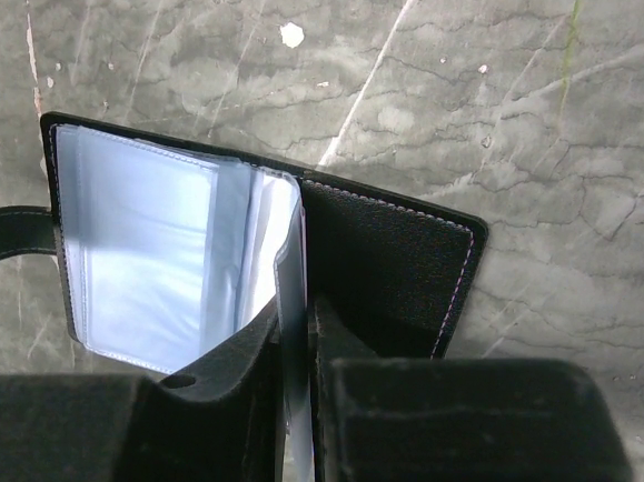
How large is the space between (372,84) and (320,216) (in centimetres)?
4.1

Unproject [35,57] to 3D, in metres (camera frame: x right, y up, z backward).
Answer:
(-0.116, 0.075, -0.175)

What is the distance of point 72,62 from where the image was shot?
6.61 inches

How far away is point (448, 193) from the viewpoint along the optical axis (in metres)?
0.125

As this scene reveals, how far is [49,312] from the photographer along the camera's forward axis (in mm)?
230

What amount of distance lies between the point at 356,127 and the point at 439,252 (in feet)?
0.145

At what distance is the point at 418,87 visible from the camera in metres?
0.119

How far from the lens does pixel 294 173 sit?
0.142m

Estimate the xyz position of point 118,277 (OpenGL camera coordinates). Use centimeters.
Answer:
(-7.9, -1.4, -16.9)

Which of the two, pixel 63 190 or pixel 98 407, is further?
pixel 63 190

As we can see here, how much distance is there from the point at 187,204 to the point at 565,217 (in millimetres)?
115

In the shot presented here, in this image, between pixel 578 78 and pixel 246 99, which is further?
pixel 246 99

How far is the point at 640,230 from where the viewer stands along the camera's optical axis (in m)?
0.108

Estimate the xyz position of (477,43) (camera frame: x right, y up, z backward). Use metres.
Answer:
(0.039, 0.050, -0.110)

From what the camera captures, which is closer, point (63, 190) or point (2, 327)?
point (63, 190)

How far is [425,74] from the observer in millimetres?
117

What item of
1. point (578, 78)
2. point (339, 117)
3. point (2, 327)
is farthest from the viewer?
point (2, 327)

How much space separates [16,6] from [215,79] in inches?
3.82

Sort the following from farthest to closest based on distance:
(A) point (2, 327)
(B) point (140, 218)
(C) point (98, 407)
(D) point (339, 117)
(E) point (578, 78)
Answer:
(A) point (2, 327)
(B) point (140, 218)
(D) point (339, 117)
(E) point (578, 78)
(C) point (98, 407)

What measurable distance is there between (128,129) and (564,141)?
147 millimetres

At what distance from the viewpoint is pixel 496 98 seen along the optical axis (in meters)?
0.112

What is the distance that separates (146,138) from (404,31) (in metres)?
0.102

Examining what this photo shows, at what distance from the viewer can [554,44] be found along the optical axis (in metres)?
0.104
